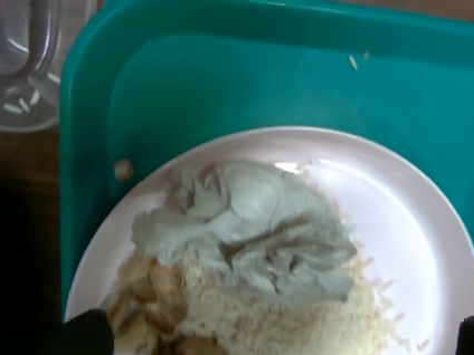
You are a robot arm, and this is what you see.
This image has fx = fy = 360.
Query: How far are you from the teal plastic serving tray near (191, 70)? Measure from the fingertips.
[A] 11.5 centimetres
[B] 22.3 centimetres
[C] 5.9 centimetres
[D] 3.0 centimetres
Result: A
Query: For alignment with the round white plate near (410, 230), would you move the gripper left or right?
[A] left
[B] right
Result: B
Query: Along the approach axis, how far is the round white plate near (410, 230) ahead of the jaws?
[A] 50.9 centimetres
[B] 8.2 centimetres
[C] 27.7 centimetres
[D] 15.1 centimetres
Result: B
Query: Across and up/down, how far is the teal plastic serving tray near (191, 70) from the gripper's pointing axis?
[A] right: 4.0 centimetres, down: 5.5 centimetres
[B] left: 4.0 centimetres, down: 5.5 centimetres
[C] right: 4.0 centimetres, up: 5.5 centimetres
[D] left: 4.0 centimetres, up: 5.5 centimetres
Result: D
